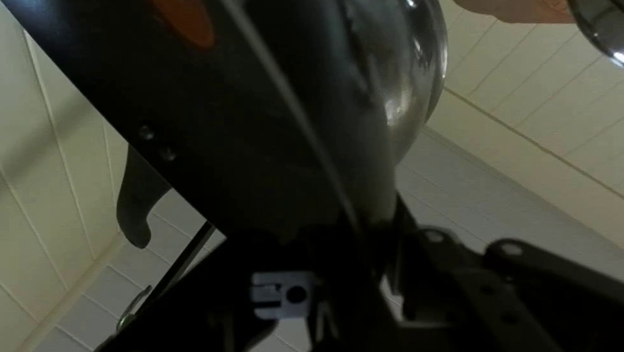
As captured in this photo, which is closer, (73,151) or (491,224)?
(73,151)

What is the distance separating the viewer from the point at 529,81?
1327 mm

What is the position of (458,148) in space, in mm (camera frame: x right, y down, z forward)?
(482, -92, 1590)

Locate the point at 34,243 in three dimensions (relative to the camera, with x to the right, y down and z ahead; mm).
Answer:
(-440, 108, 721)

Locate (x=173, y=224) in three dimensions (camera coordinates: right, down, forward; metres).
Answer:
(-0.347, 0.120, 1.158)

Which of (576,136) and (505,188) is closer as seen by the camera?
(576,136)

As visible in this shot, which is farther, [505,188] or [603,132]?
[505,188]

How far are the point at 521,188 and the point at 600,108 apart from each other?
1.226 ft

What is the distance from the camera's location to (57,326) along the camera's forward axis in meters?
1.00

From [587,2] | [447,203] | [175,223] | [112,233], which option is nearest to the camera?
[587,2]

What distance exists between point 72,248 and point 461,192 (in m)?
1.13

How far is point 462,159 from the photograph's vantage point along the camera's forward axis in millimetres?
1574

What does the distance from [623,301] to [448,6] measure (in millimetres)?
1288

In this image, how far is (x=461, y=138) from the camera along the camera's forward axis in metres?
1.57

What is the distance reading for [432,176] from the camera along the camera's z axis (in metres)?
1.52

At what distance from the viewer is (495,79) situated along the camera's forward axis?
136.5 cm

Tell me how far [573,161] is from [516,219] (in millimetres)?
236

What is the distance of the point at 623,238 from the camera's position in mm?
1570

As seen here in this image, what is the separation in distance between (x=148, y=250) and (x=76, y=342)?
0.812 feet

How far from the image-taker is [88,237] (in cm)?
92.4

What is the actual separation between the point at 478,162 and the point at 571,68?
1.393 feet

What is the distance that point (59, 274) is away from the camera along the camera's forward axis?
901 mm

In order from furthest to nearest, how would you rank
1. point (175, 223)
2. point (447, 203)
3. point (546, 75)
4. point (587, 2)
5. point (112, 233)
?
point (447, 203)
point (546, 75)
point (175, 223)
point (112, 233)
point (587, 2)
